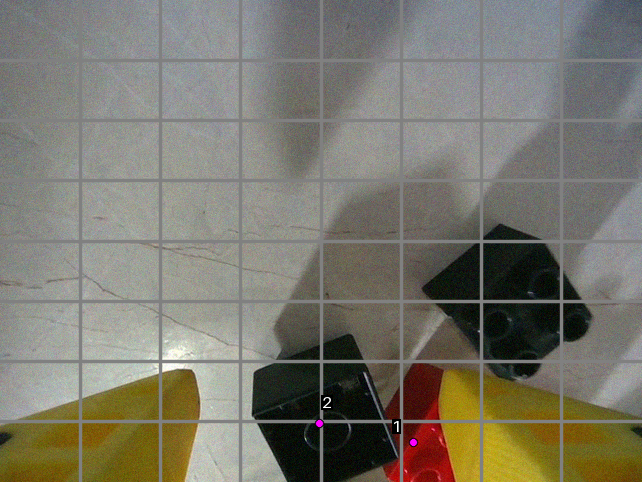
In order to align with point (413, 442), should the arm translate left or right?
right
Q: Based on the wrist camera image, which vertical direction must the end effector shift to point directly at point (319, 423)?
down
